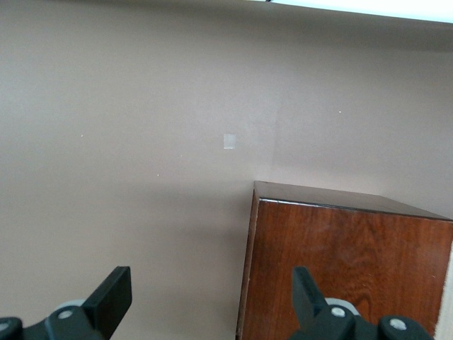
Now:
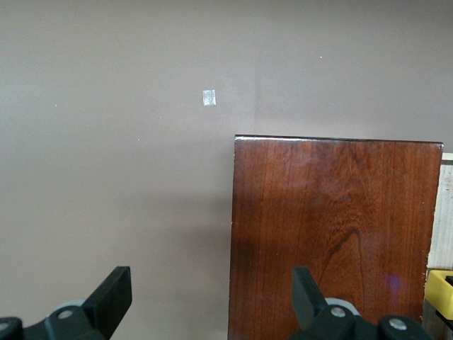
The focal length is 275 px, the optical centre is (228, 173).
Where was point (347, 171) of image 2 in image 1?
[363, 240]
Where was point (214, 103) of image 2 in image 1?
[233, 147]
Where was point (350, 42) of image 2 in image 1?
[368, 100]
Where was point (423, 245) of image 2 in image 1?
[431, 317]
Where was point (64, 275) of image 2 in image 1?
[72, 299]
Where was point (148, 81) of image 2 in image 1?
[172, 120]
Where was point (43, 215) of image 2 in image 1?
[58, 239]
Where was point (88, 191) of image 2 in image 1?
[105, 220]
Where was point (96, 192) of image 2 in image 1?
[112, 221]
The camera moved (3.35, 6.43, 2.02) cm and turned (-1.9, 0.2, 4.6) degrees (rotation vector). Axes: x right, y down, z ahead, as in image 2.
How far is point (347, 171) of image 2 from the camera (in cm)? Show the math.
Match in image 1: (363, 240)
Lens distortion: small
Corrected for the turn = (363, 240) rotated by (1.9, -0.2, -4.6) degrees = (365, 219)
Parallax in y = 219 - 171 = 48 px
Pixels from centre = 219 - 173 = 46 px
Depth = (focal length · move down - pixels from centre · move ahead) / parallax = (275 · 6.43 - 46 · 2.02) / 48 = (1768.25 - 92.92) / 48 = 1675.33 / 48 = 34.9 cm
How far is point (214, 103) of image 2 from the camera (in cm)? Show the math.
Match in image 1: (233, 147)
Lens distortion: small
Corrected for the turn = (233, 147) rotated by (1.9, -0.2, -4.6) degrees = (230, 137)
Parallax in y = 137 - 103 = 34 px
Pixels from centre = 137 - 173 = -36 px
Depth = (focal length · move down - pixels from centre · move ahead) / parallax = (275 · 6.43 - (-36) · 2.02) / 34 = (1768.25 - (-72.72)) / 34 = 1840.97 / 34 = 54.1 cm
